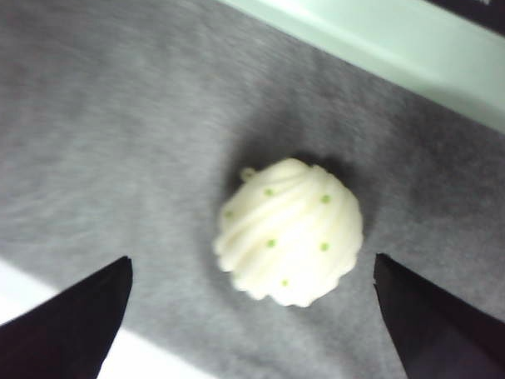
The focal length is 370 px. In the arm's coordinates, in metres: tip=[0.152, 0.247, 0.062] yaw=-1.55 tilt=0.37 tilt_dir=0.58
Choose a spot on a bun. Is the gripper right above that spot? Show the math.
Bun: pixel (290, 230)
Spot straight below the gripper: (263, 256)
Gap right in the picture ~ 0.010 m
Gap up in the picture ~ 0.010 m
Picture right, in the arm's axes = (cos(yaw), sin(yaw)) = (cos(-1.55), sin(-1.55)) = (0.021, -1.000)
Picture up, in the arm's axes = (-sin(yaw), cos(yaw)) = (1.000, 0.021)
Move = gap right * picture right + gap up * picture up = 0.010 * (0.021, -1.000) + 0.010 * (1.000, 0.021) = (0.010, -0.010) m
Target = tip + move = (0.152, 0.247) + (0.010, -0.010) = (0.162, 0.237) m
Length of the move = sqrt(0.010**2 + (-0.010)**2) = 0.014 m
Lined up (within 0.02 m)? 0.014 < 0.02, so yes
